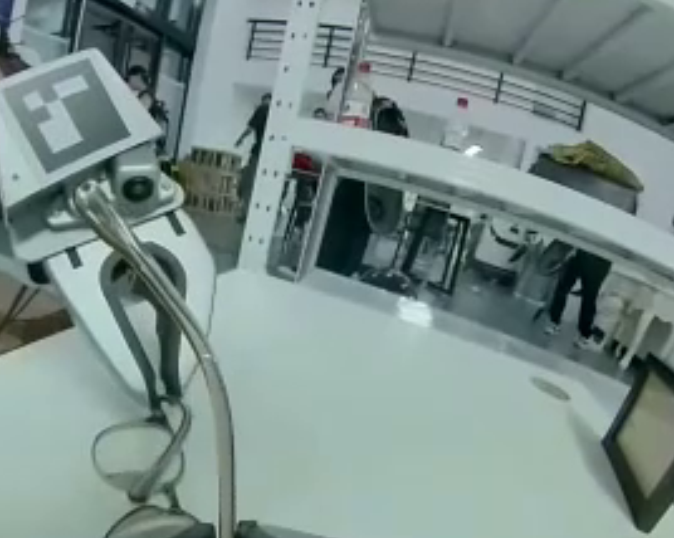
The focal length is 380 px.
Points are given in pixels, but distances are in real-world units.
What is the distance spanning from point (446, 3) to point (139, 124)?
0.963 m

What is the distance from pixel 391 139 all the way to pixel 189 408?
521 millimetres

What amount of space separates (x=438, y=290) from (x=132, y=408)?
3.754m

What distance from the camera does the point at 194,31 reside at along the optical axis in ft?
18.019

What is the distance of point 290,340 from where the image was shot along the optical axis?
0.408 meters

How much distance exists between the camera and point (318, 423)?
26.9 cm

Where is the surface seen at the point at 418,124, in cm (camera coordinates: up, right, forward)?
(214.7, 125.5, 579.2)

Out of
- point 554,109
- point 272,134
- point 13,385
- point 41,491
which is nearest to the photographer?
point 41,491

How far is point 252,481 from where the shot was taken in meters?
0.190

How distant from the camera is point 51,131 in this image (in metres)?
0.148

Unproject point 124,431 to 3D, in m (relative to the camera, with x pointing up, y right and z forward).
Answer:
(-0.096, -0.124, 0.188)

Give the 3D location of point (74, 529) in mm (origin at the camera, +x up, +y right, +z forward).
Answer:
(-114, -111, 115)

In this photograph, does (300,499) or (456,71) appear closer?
(300,499)

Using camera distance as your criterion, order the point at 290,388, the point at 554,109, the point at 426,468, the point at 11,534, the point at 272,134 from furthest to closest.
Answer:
the point at 554,109
the point at 272,134
the point at 290,388
the point at 426,468
the point at 11,534

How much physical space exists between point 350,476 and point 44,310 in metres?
1.704

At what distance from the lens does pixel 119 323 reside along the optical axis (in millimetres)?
171

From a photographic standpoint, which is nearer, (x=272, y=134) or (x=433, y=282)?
(x=272, y=134)

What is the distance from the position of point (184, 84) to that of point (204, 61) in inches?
18.88

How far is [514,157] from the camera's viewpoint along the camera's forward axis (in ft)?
3.450

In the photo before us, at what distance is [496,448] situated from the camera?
0.309 meters

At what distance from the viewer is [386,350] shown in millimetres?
466

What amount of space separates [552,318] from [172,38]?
20.007ft

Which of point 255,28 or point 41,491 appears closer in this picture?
point 41,491
